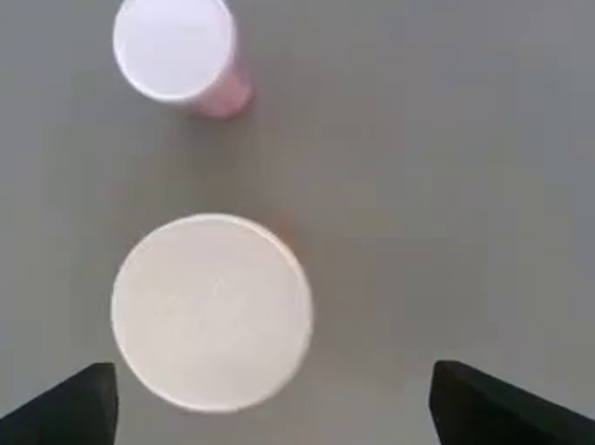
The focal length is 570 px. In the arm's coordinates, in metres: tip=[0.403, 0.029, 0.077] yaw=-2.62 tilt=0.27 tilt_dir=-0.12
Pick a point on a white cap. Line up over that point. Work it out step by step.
White cap: pixel (212, 290)
Going straight down, the gripper lands at: (297, 371)
Offset right in the picture: about -0.020 m
Offset up in the picture: about 0.017 m
Picture right, in the arm's axes = (cos(yaw), sin(yaw)) = (cos(-2.62), sin(-2.62)) = (-0.867, -0.498)
Picture up, in the arm's axes = (-sin(yaw), cos(yaw)) = (0.498, -0.867)
Move = offset right * picture right + offset up * picture up = -0.020 * (-0.867, -0.498) + 0.017 * (0.498, -0.867) = (0.026, -0.005) m
New position = tip + move = (0.403, 0.029) + (0.026, -0.005) = (0.429, 0.024) m
Distance to move = sqrt(0.026^2 + (-0.005)^2) = 0.026 m
Lined up to begin with (within 0.02 m)? 0.026 >= 0.02, so no
